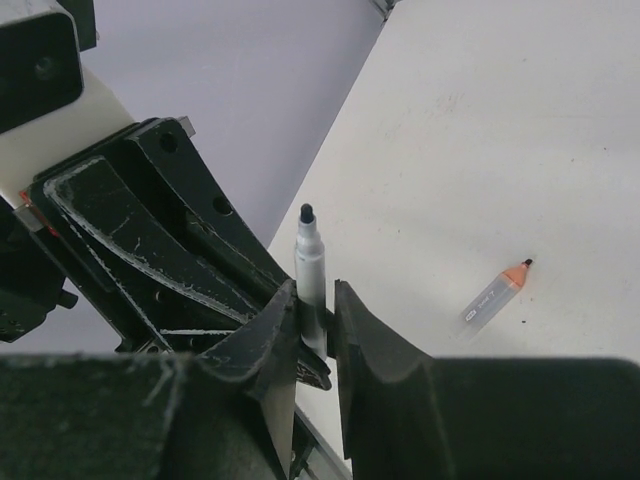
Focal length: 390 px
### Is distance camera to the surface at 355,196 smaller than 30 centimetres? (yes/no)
no

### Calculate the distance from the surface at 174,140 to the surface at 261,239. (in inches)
approx 26.3 inches

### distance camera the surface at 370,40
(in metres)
0.826 metres from the camera.

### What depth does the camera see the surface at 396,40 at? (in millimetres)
Roughly 700 millimetres.

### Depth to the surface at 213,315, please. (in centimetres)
Roughly 15.8 centimetres from the viewpoint.

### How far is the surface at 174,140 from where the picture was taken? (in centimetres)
That's 15.6 centimetres.

